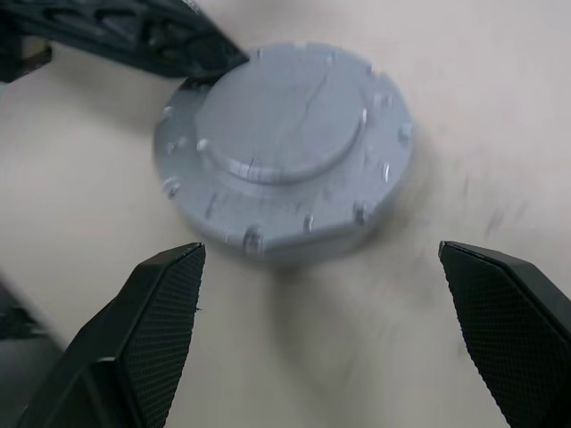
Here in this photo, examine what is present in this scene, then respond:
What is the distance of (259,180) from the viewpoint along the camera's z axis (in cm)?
11.6

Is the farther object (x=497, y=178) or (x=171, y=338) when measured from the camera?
(x=497, y=178)

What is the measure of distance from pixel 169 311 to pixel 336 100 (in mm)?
94

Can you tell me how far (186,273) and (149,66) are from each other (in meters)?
0.080

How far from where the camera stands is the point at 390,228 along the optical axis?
146mm

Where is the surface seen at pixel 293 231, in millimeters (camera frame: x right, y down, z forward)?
(4, 5, 112)

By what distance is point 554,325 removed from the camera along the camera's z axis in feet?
0.199

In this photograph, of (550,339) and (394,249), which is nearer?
(550,339)

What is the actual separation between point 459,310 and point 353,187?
0.048m

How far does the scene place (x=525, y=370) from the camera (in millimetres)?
65

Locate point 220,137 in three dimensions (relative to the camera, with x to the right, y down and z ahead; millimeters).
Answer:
(-21, -27, 122)

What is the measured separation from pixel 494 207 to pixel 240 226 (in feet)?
0.351

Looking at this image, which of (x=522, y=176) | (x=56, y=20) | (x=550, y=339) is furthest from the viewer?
(x=522, y=176)

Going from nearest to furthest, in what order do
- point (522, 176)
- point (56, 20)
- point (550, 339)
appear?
1. point (550, 339)
2. point (56, 20)
3. point (522, 176)

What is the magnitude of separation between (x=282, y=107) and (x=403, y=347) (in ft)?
0.315

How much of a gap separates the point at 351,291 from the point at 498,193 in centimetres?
7.7

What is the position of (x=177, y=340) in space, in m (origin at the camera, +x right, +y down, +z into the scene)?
(-0.023, 0.027, 0.075)

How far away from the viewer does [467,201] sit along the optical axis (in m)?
0.149

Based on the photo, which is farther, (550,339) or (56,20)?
(56,20)

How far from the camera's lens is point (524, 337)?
66 millimetres

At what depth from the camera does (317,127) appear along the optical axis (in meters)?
0.123

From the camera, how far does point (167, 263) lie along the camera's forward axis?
0.251 feet

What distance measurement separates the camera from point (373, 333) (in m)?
0.129
